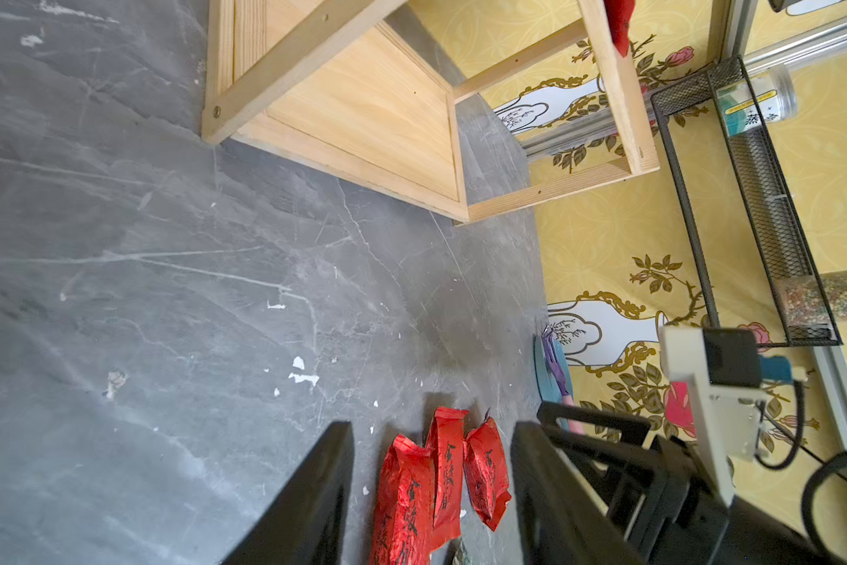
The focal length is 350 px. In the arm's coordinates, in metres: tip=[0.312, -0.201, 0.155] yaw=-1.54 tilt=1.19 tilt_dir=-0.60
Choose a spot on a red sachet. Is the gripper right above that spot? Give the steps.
Red sachet: pixel (405, 490)
Where the gripper would land: (180, 420)
Error right in the image ≈ 0.151 m
Error up in the image ≈ -0.053 m
Image right, in the arm's axes = (cos(yaw), sin(yaw)) = (cos(-1.54), sin(-1.54)) = (0.031, -1.000)
Image up, in the arm's axes = (-sin(yaw), cos(yaw)) = (1.000, 0.031)
Move = error right × image right + error up × image up = 0.151 × (0.031, -1.000) + (-0.053) × (1.000, 0.031) = (-0.048, -0.153) m
Goal = tip + move = (0.312, -0.201) + (-0.048, -0.153) = (0.264, -0.354) m
Length of the move = √((-0.048)² + (-0.153)²) = 0.160 m
Lined up (within 0.02 m)? 0.160 ≥ 0.02, so no
